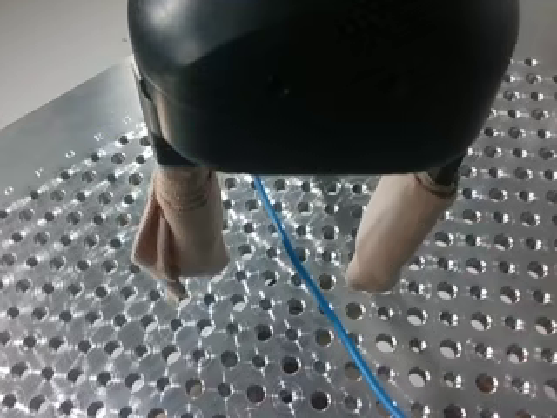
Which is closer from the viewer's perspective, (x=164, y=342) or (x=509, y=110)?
(x=164, y=342)

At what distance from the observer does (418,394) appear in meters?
0.229

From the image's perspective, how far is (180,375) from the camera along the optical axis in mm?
240

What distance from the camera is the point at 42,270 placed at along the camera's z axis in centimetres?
27.6

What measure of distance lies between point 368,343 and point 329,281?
0.120 feet

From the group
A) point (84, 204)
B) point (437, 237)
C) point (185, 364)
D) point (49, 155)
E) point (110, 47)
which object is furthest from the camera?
point (110, 47)

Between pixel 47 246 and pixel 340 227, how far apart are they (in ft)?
0.518

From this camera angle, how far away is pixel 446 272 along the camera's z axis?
259 mm

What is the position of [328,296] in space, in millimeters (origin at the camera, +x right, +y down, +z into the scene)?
(24, 43, 257)

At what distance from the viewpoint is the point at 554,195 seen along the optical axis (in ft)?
0.919

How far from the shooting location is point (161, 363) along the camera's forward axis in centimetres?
24.4

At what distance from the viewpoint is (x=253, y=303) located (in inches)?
10.13

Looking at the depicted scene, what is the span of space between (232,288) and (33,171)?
146 mm

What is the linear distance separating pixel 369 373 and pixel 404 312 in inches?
1.34

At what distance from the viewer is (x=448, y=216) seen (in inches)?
10.89

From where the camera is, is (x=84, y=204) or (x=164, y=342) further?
(x=84, y=204)

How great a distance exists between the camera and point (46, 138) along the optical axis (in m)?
0.326

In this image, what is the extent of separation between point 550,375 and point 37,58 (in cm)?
36.3

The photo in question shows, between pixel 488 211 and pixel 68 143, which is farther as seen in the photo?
pixel 68 143

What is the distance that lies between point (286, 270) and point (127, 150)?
12.6 centimetres

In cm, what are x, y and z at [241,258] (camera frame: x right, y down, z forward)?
(-1.9, 2.6, 27.1)

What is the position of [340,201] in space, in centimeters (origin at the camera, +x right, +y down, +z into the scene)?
(3.3, -0.4, 28.6)

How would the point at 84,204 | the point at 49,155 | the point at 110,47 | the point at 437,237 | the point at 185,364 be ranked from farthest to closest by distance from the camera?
the point at 110,47
the point at 49,155
the point at 84,204
the point at 437,237
the point at 185,364
